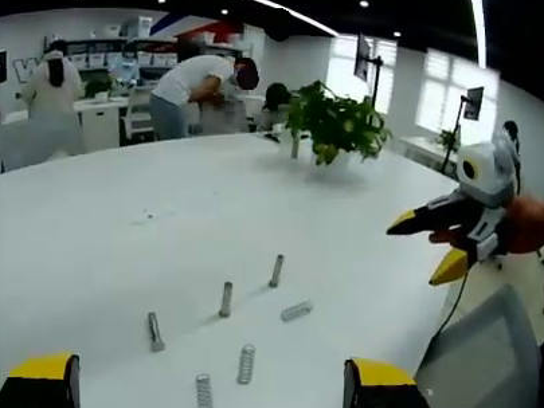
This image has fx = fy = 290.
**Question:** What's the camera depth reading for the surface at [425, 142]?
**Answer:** 3.716 m.

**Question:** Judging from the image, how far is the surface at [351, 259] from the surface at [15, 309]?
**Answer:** 0.612 m.

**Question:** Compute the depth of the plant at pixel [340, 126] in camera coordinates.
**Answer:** 0.876 m.

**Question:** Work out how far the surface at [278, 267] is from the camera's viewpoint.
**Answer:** 0.435 m.

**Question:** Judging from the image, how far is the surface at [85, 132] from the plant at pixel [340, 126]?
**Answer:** 2.622 m.

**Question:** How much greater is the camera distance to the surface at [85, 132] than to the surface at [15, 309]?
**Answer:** 2.114 m.

